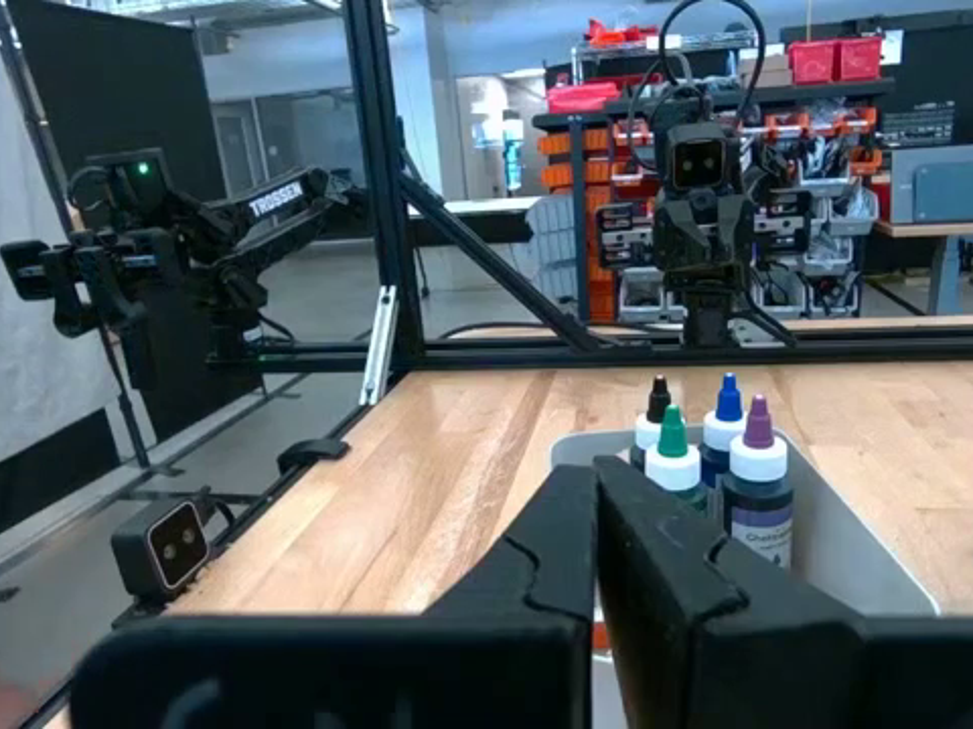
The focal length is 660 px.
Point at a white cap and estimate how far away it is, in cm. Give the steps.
Position in the image: (757, 464)
Edge pixels: (730, 459), (787, 459)
Apparent span = 787 - 730 = 57 px
Actual span ≈ 2.7 cm
Distance from the camera = focal length × actual span / apparent span = 660 × 2.7 / 57 = 31.3 cm
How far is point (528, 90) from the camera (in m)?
4.437
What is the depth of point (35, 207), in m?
2.131
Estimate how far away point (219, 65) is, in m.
4.213
